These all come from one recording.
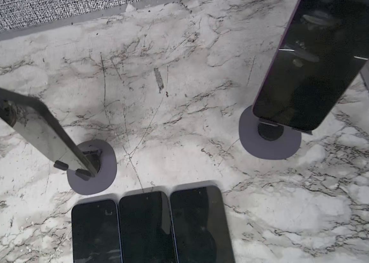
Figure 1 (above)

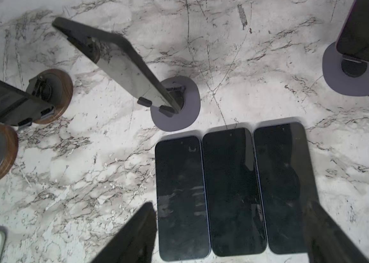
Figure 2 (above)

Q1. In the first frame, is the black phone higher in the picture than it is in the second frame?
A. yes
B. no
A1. B

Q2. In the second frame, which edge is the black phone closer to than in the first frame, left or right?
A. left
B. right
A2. B

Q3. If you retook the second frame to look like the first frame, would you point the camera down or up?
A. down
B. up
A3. B

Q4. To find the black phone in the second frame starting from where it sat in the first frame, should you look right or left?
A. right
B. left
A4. A

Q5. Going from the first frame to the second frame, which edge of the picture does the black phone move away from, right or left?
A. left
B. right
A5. A

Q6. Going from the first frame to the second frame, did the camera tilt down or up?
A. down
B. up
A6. A

